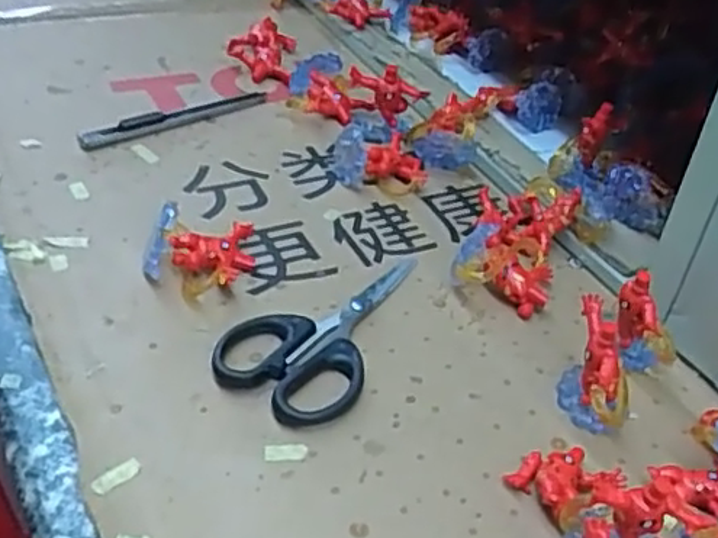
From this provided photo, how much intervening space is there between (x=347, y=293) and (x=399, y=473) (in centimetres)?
11.3

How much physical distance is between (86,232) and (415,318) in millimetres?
176

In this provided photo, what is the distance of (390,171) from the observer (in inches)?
20.17

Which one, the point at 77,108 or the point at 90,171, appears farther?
the point at 77,108

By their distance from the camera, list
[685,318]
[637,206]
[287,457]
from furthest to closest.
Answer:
[637,206] > [685,318] > [287,457]

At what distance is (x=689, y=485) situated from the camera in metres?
0.338

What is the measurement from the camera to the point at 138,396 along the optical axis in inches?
14.52

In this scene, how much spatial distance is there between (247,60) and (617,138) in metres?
0.266

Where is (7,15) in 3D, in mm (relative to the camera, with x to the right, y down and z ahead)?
(-255, -186, 649)

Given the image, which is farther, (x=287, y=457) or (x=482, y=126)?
(x=482, y=126)

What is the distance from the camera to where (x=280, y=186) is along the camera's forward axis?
507 mm

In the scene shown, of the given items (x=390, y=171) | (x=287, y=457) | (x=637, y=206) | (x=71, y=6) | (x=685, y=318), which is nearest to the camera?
(x=287, y=457)

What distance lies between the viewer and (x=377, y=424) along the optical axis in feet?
1.202

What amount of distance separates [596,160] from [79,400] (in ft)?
1.072

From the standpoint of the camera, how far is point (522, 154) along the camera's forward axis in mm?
525

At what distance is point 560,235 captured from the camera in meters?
0.474

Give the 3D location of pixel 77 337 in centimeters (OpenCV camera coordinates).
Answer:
(-12.6, 3.1, 39.7)

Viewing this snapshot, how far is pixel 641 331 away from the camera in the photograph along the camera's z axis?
0.382 m

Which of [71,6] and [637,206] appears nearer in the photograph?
[637,206]

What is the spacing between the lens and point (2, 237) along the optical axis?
45.0 cm

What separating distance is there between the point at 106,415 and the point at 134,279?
0.087m

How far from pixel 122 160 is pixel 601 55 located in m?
0.312

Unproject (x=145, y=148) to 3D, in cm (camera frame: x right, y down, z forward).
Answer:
(-12.6, -7.2, 52.1)
